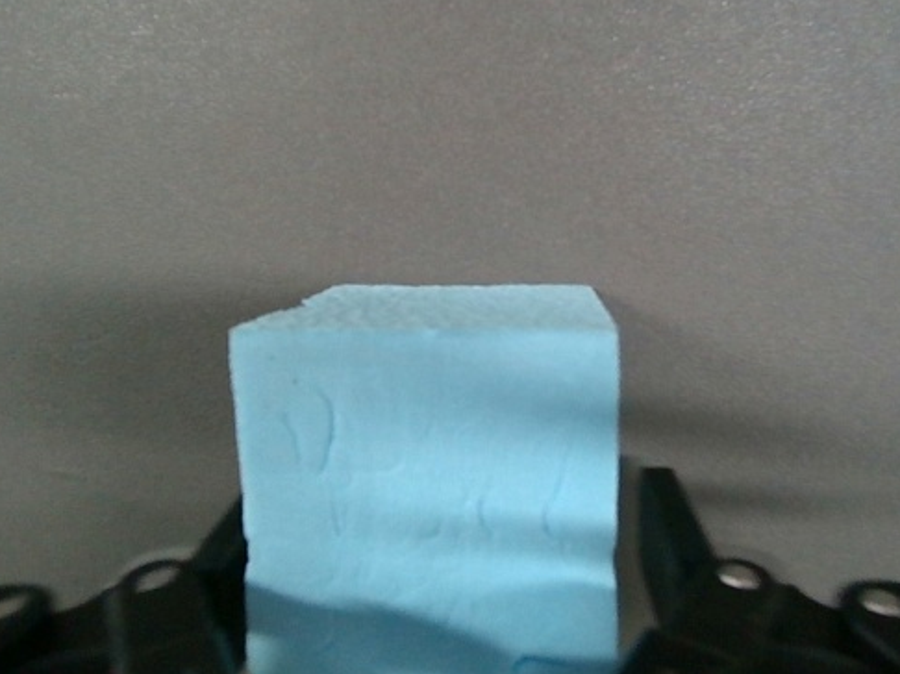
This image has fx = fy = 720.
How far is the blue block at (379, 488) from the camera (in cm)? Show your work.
Physical span ~ 5.4 cm
Endpoints: (243, 488), (615, 488)
Apparent span = 615 - 243 = 372 px
Depth = focal length * physical span / apparent span = 720 * 5.4 / 372 = 10.5 cm
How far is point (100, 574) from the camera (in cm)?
17.3
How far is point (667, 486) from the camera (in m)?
0.141
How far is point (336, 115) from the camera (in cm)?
16.4
